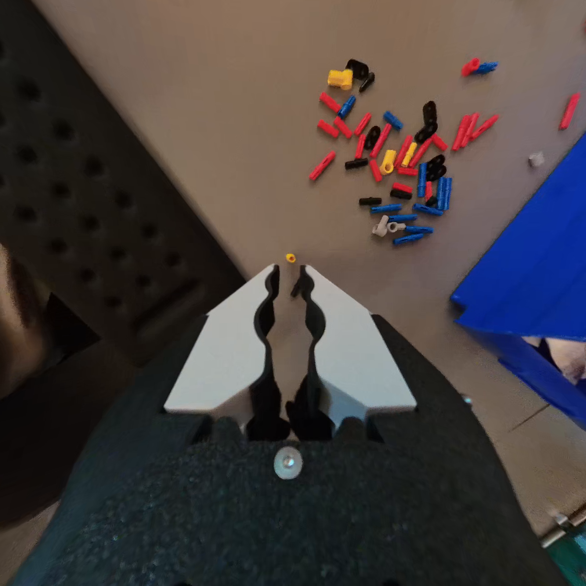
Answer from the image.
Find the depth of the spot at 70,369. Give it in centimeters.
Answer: 19.4cm.
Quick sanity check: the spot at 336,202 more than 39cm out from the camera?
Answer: No.
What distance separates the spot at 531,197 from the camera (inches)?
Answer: Roughly 8.2in from the viewpoint.
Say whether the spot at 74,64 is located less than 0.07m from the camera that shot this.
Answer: No.
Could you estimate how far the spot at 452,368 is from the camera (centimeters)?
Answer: Estimated at 23.4cm.
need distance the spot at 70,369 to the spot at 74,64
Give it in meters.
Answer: About 0.203m.
